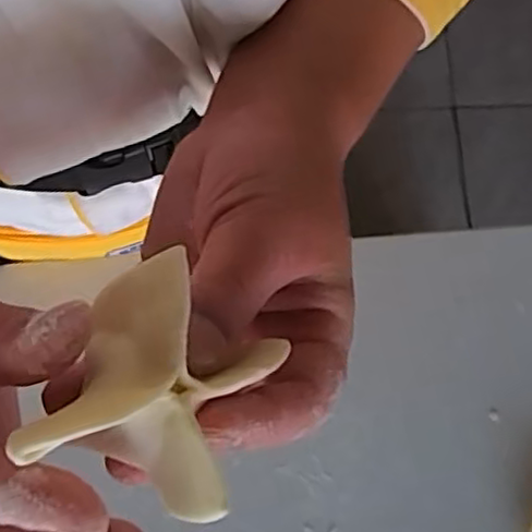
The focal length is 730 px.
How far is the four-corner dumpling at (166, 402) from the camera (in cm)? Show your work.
Edge pixels: (6, 454), (290, 347)
Real size ≈ 7.6 cm
Size in the image = √((290 − 6)² + (454 − 347)²) = 303 px
Depth = focal length × real size / size in the image = 730 × 7.6 / 303 = 18.3 cm
